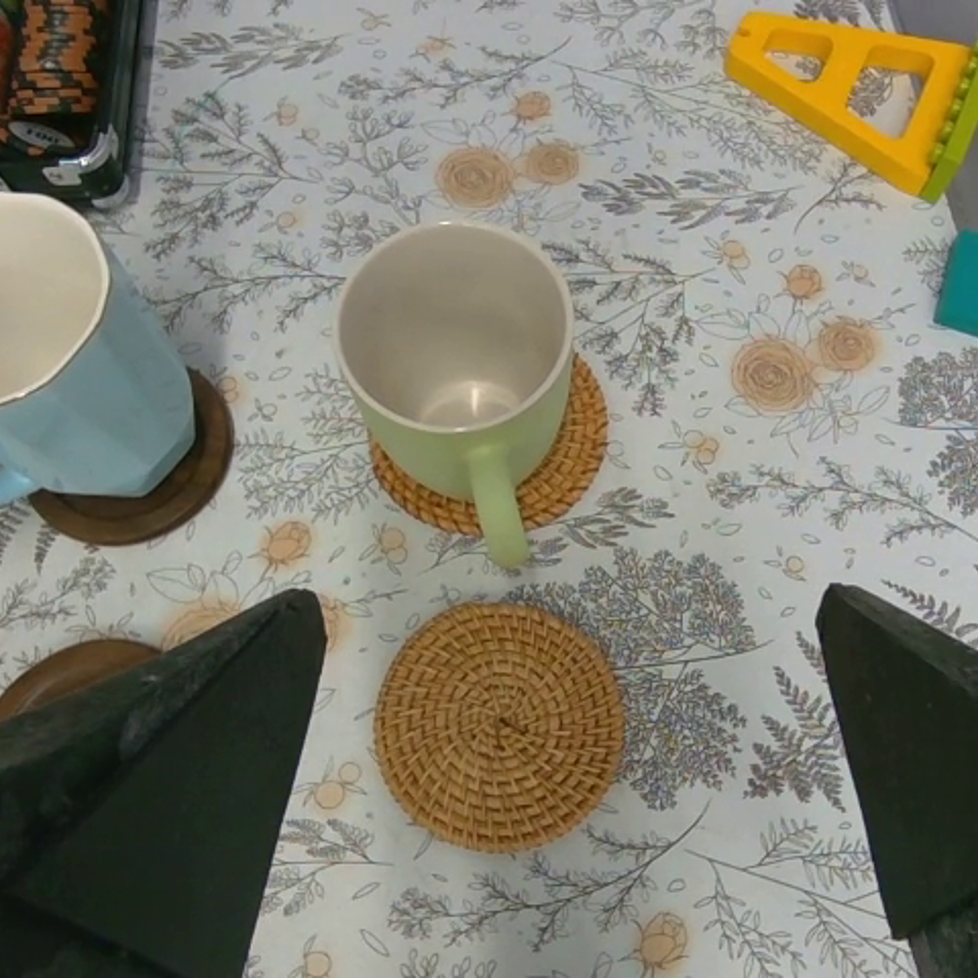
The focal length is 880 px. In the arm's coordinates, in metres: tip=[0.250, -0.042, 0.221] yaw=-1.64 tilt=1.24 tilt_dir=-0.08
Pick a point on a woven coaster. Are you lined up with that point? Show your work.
Woven coaster: pixel (498, 712)
Spot straight below the gripper: (560, 737)
Gap right in the image ≈ -0.025 m
Gap up in the image ≈ 0.010 m
Image right, in the arm's axes = (cos(yaw), sin(yaw)) = (cos(-1.64), sin(-1.64)) = (-0.069, -0.998)
Image up, in the arm's axes = (-sin(yaw), cos(yaw)) = (0.998, -0.069)
Move = gap right × image right + gap up × image up = -0.025 × (-0.069, -0.998) + 0.010 × (0.998, -0.069) = (0.012, 0.024) m
New position = tip + move = (0.250, -0.042) + (0.012, 0.024) = (0.262, -0.018) m
Length of the move = √(0.012² + 0.024²) = 0.027 m
Lined up (within 0.02 m)? 0.027 ≥ 0.02, so no
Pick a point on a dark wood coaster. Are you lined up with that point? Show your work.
Dark wood coaster: pixel (106, 650)
Spot straight below the gripper: (560, 737)
Gap right in the image ≈ -0.184 m
Gap up in the image ≈ 0.033 m
Image right, in the arm's axes = (cos(yaw), sin(yaw)) = (cos(-1.64), sin(-1.64)) = (-0.069, -0.998)
Image up, in the arm's axes = (-sin(yaw), cos(yaw)) = (0.998, -0.069)
Move = gap right × image right + gap up × image up = -0.184 × (-0.069, -0.998) + 0.033 × (0.998, -0.069) = (0.046, 0.181) m
New position = tip + move = (0.250, -0.042) + (0.046, 0.181) = (0.296, 0.139) m
Length of the move = √(0.046² + 0.181²) = 0.187 m
Lined up (within 0.02 m)? 0.187 ≥ 0.02, so no
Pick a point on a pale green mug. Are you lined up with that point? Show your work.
Pale green mug: pixel (455, 310)
Spot straight below the gripper: (560, 737)
Gap right in the image ≈ -0.042 m
Gap up in the image ≈ 0.153 m
Image right, in the arm's axes = (cos(yaw), sin(yaw)) = (cos(-1.64), sin(-1.64)) = (-0.069, -0.998)
Image up, in the arm's axes = (-sin(yaw), cos(yaw)) = (0.998, -0.069)
Move = gap right × image right + gap up × image up = -0.042 × (-0.069, -0.998) + 0.153 × (0.998, -0.069) = (0.156, 0.031) m
New position = tip + move = (0.250, -0.042) + (0.156, 0.031) = (0.406, -0.011) m
Length of the move = √(0.156² + 0.031²) = 0.159 m
Lined up (within 0.02 m)? 0.159 ≥ 0.02, so no
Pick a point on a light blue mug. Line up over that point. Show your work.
Light blue mug: pixel (5, 335)
Spot straight below the gripper: (560, 737)
Gap right in the image ≈ -0.199 m
Gap up in the image ≈ 0.130 m
Image right, in the arm's axes = (cos(yaw), sin(yaw)) = (cos(-1.64), sin(-1.64)) = (-0.069, -0.998)
Image up, in the arm's axes = (-sin(yaw), cos(yaw)) = (0.998, -0.069)
Move = gap right × image right + gap up × image up = -0.199 × (-0.069, -0.998) + 0.130 × (0.998, -0.069) = (0.143, 0.190) m
New position = tip + move = (0.250, -0.042) + (0.143, 0.190) = (0.393, 0.148) m
Length of the move = √(0.143² + 0.190²) = 0.238 m
Lined up before moving (within 0.02 m)? 0.238 ≥ 0.02, so no
